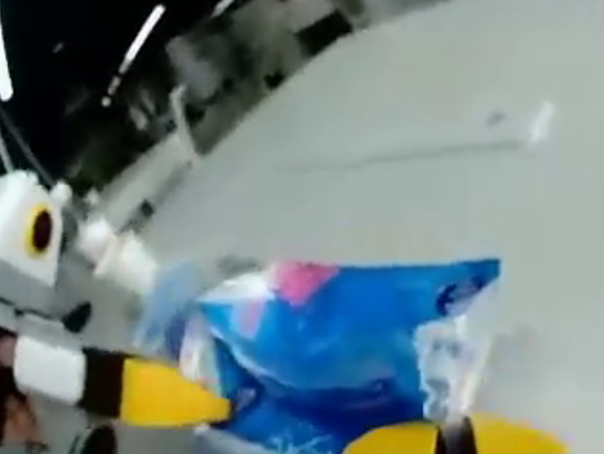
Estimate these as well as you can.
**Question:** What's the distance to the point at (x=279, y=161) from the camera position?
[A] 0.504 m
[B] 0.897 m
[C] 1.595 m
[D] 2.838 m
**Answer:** A

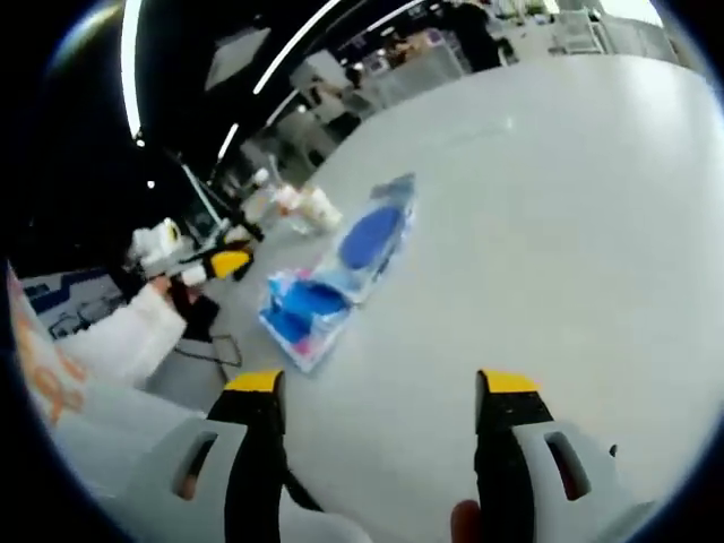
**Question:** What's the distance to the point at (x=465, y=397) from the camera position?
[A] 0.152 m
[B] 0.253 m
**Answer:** A

